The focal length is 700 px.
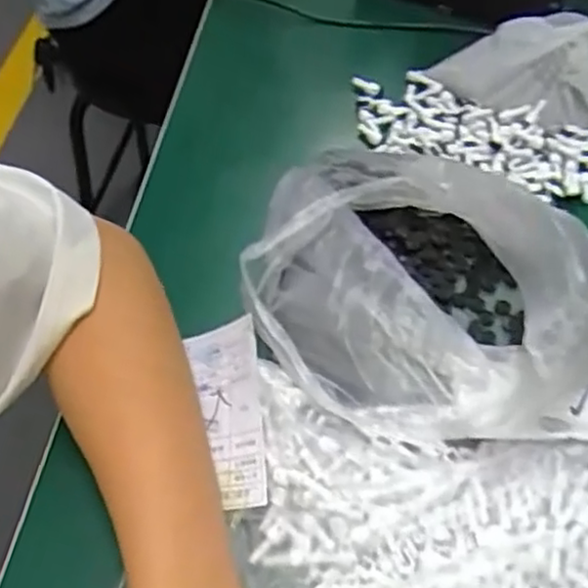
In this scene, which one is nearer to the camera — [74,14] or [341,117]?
[341,117]

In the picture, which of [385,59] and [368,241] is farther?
[385,59]

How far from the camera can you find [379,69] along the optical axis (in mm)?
574

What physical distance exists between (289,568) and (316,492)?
0.039m

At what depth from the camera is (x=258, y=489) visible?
349 mm

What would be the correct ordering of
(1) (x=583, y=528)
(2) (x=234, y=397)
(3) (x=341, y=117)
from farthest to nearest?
(3) (x=341, y=117) → (2) (x=234, y=397) → (1) (x=583, y=528)

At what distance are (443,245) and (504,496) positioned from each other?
0.183 metres

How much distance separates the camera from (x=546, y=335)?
0.315m

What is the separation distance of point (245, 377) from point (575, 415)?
0.173m

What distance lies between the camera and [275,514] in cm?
34.3

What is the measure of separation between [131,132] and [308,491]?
2.781 ft

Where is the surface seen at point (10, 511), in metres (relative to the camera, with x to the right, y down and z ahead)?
(-0.192, 0.147, 0.463)

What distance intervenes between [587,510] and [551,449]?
0.106 feet

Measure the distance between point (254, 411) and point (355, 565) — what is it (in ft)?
0.307

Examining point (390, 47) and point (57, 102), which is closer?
point (390, 47)

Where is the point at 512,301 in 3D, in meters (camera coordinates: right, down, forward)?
(0.134, 0.005, 0.429)

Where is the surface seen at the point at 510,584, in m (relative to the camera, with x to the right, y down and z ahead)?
(0.100, 0.134, 0.312)

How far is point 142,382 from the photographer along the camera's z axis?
34.6 cm

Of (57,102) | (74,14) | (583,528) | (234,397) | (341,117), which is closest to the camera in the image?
(583,528)

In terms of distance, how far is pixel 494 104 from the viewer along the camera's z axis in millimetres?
515

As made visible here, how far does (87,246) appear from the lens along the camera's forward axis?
362 millimetres

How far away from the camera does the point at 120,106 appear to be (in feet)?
3.485

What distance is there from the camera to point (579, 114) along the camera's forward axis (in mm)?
510
